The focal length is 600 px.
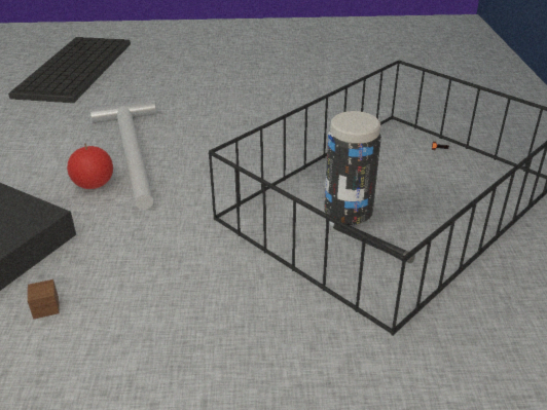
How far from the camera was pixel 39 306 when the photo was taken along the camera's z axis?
65.9 cm

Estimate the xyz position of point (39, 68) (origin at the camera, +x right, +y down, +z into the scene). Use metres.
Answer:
(-0.475, -0.278, 1.207)

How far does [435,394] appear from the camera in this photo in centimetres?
58.5

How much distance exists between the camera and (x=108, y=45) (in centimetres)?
129.9

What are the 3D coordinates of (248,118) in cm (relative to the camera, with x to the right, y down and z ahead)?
(-4.4, -15.2, 105.3)

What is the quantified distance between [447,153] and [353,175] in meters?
0.273

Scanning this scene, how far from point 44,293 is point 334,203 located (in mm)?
369

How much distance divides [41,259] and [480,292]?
1.746 ft

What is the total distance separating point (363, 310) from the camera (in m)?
0.666

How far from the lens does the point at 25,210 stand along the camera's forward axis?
30.18 inches

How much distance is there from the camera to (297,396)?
0.584 m

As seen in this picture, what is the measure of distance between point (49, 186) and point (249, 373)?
0.457m

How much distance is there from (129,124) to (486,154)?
0.577 m

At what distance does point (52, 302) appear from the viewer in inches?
26.06

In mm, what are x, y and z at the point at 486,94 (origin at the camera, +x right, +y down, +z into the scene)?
(402, -209, 1128)

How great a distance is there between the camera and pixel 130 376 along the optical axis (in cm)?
60.3

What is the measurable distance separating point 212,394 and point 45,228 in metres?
0.309

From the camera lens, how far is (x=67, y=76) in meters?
1.166
